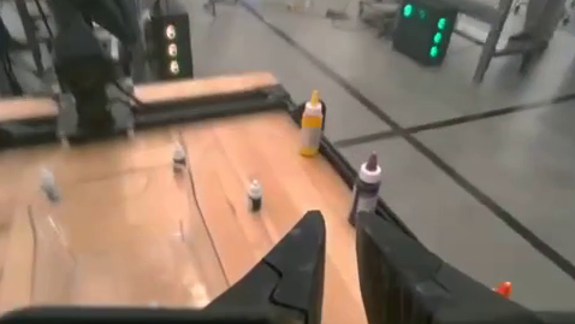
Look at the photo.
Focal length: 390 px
[INFO] the yellow-orange bottle at pixel (310, 124) distance to camera (centimetres): 66.4
[INFO] the point at (495, 192) z-depth (centimetres): 199.6
[INFO] depth to the point at (149, 118) (centimetres): 74.7
[INFO] the point at (480, 158) camera distance (centimetres): 225.5
[INFO] the point at (241, 33) depth (from camera) (centimetres): 377.0
[INFO] farther item, the point at (30, 152) vs the point at (250, 259): point at (30, 152)
[INFO] camera-to-point at (449, 295) distance (centimetres): 6.1
[INFO] the yellow-orange bottle at pixel (310, 124) → the point at (495, 192) length (centimetres): 171.1
